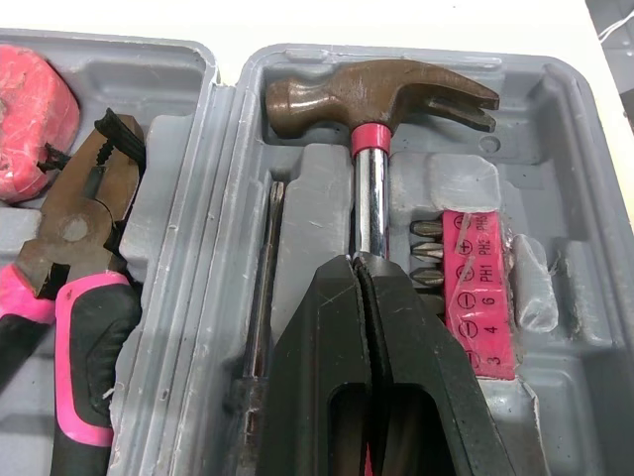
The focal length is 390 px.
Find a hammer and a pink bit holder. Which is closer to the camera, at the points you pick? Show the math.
Hammer: pixel (380, 93), depth: about 12.8 cm
Pink bit holder: pixel (475, 297), depth: about 10.3 cm
Compare the depths: 10.3 < 12.8
Closer to the camera: pink bit holder
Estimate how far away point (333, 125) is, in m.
0.135
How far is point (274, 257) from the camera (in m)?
0.111
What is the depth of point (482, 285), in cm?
10.4
